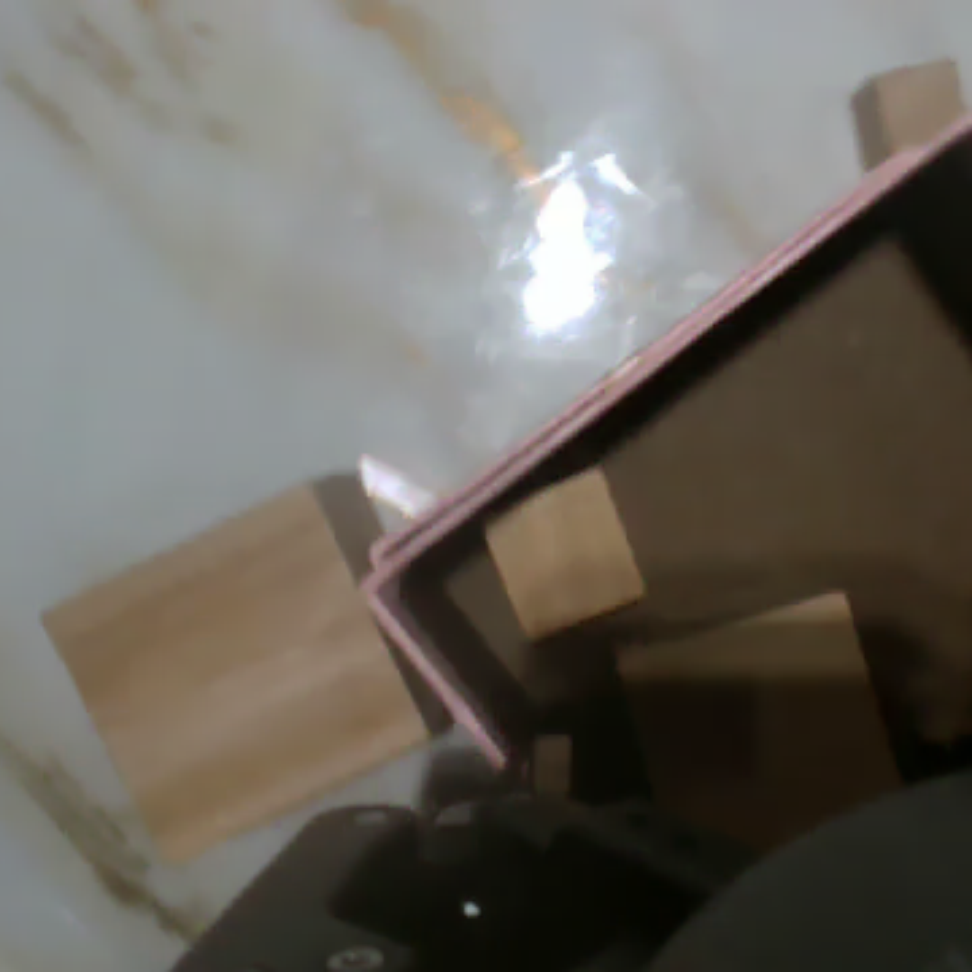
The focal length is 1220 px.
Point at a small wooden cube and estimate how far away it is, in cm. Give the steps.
Location: (562, 549)
Endpoints: (540, 495), (591, 620)
Size in pixels = sqrt((591 - 540)^2 + (620 - 495)^2) = 135 px
Physical size ≈ 3.0 cm
Depth = focal length * physical size / size in pixels = 1220 * 3.0 / 135 = 27.1 cm
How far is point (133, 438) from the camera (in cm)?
30.3
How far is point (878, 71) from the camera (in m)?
0.301
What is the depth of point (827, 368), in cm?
29.8
